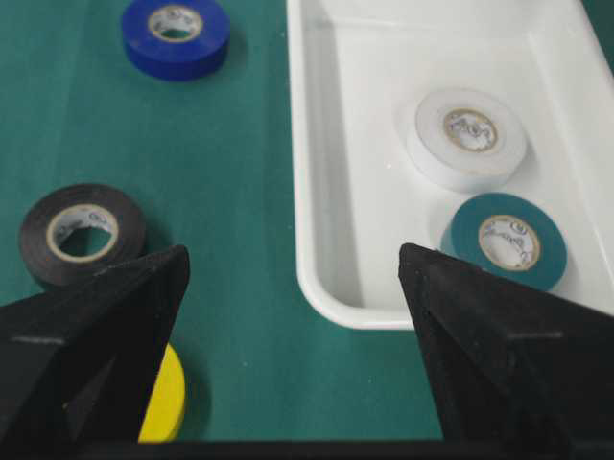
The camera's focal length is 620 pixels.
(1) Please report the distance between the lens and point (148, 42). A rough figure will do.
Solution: Estimated at 0.42 meters.
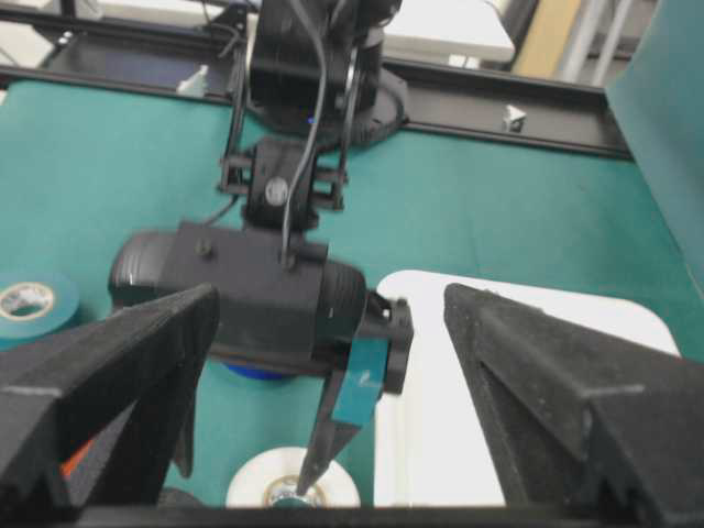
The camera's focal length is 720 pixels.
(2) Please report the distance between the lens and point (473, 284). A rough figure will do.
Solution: Estimated at 0.54 meters.
